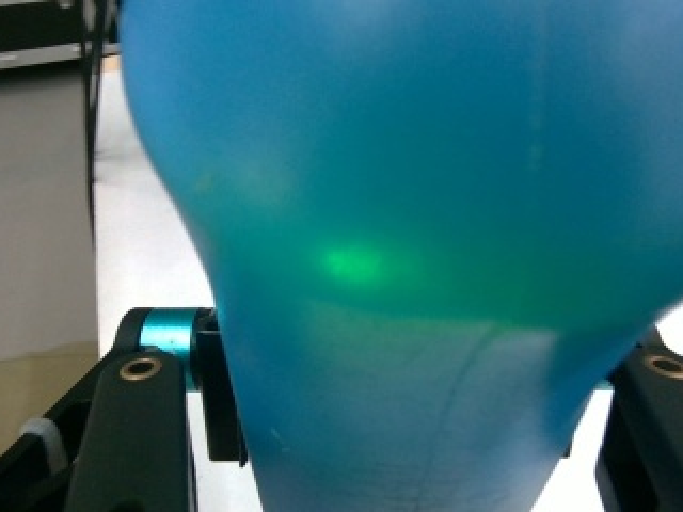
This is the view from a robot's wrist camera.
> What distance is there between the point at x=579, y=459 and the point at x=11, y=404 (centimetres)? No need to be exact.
The point at x=579, y=459 and the point at x=11, y=404 sit about 45 centimetres from each other.
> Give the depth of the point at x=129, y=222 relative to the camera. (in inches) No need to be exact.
The camera is separated from the point at x=129, y=222 by 15 inches.
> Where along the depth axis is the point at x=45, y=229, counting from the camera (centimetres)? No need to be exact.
The distance between the lens and the point at x=45, y=229 is 128 centimetres.
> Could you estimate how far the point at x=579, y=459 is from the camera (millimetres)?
From the lens, the point at x=579, y=459 is about 260 millimetres away.
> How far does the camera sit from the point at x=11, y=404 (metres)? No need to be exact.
From the viewpoint of this photo, the point at x=11, y=404 is 0.40 metres away.
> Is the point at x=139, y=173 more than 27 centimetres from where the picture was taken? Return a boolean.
True
